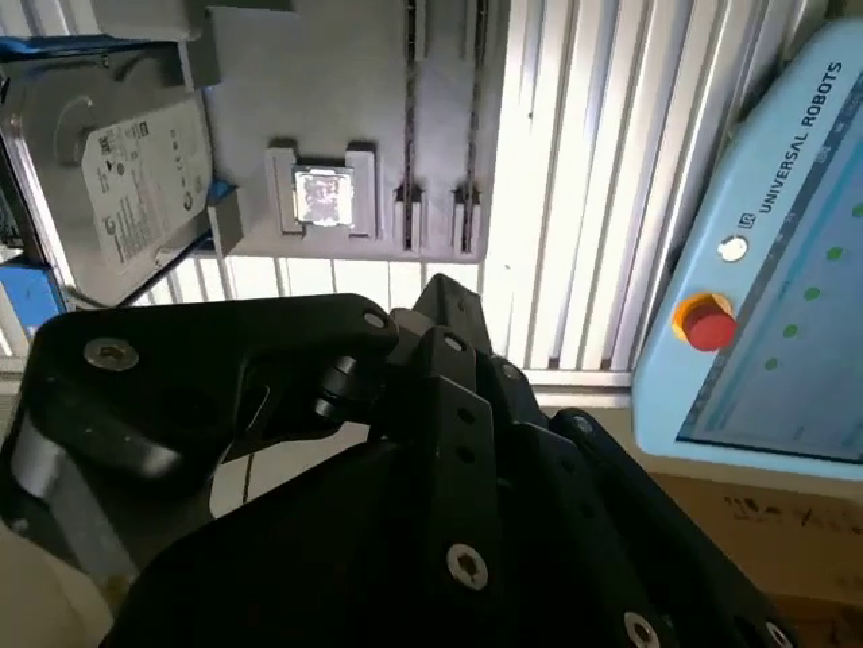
When the hard drive at <105, 141> and the red button at <708, 327> are compared by distance to the camera, the closer is the hard drive.
The width across the red button at <708, 327> works out to 31 mm.
